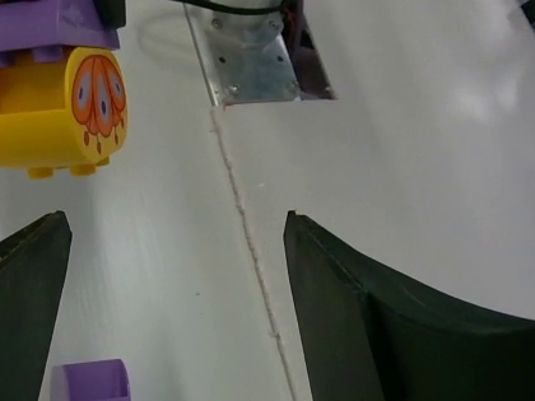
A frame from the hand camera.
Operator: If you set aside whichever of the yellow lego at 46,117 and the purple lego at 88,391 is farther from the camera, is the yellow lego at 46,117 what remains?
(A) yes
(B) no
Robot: A
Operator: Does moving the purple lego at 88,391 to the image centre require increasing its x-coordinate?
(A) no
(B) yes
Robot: B
